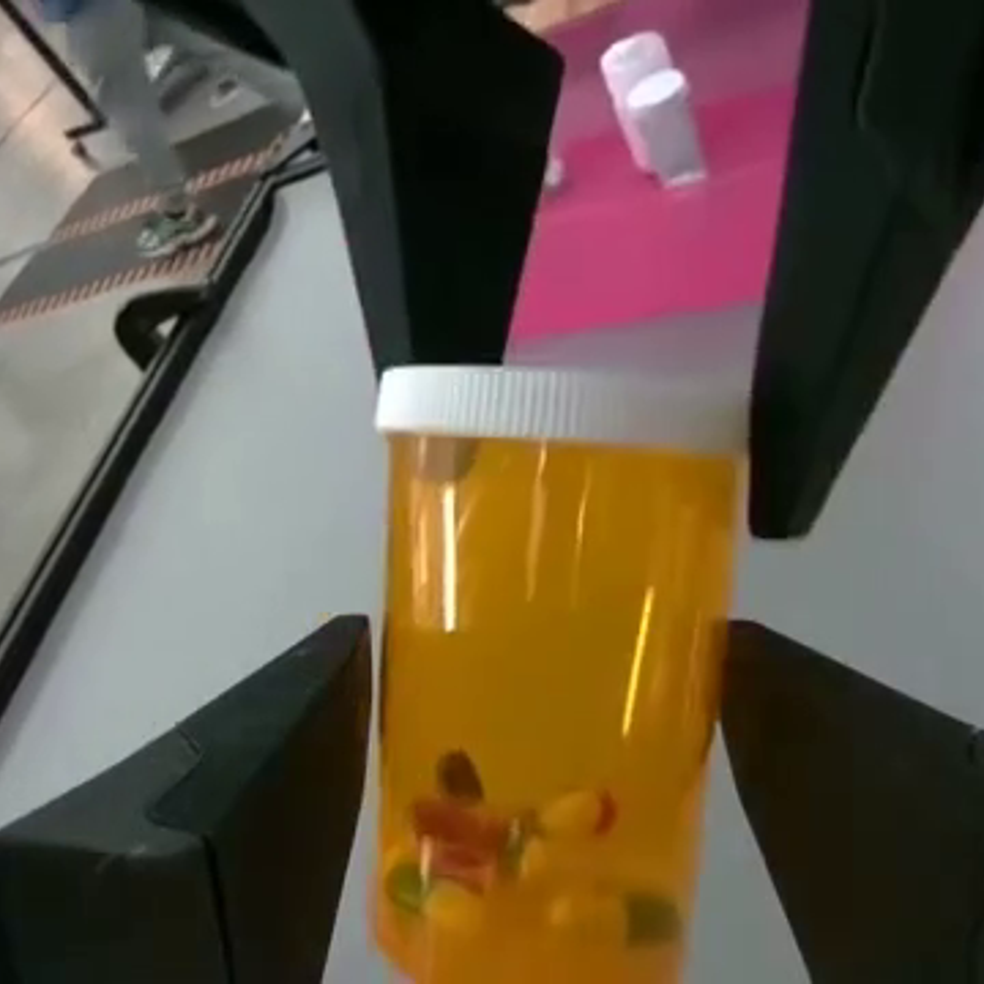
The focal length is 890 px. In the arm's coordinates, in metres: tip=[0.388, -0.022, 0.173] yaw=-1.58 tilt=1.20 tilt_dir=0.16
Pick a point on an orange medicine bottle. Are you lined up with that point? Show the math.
Orange medicine bottle: pixel (556, 684)
Going straight down, the gripper lands at: (548, 654)
Offset right in the picture ≈ 0.004 m
Offset up in the picture ≈ -0.013 m
Picture right, in the arm's axes = (cos(yaw), sin(yaw)) = (cos(-1.58), sin(-1.58)) = (-0.009, -1.000)
Picture up, in the arm's axes = (-sin(yaw), cos(yaw)) = (1.000, -0.009)
Move = offset right × picture right + offset up × picture up = 0.004 × (-0.009, -1.000) + (-0.013) × (1.000, -0.009) = (-0.013, -0.004) m
Target = tip + move = (0.388, -0.022) + (-0.013, -0.004) = (0.375, -0.026) m
Distance to move = √((-0.013)² + (-0.004)²) = 0.014 m
Lined up (within 0.02 m)? 0.014 < 0.02, so yes
